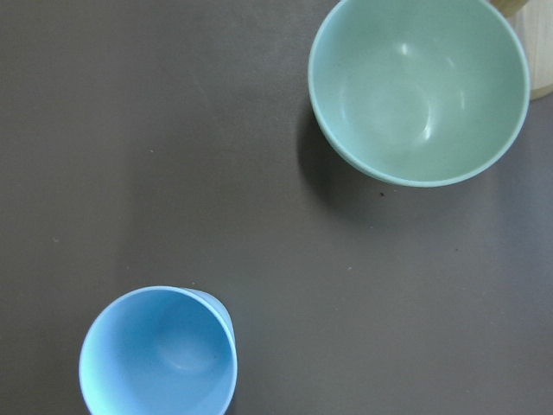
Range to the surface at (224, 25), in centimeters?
about 30.2 cm
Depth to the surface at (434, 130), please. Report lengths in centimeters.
about 28.3 cm
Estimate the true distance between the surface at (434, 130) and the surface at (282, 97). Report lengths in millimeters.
about 112 mm
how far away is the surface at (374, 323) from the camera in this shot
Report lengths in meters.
about 0.279 m
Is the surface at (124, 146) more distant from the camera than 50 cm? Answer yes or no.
no
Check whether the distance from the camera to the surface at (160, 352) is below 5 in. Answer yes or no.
no
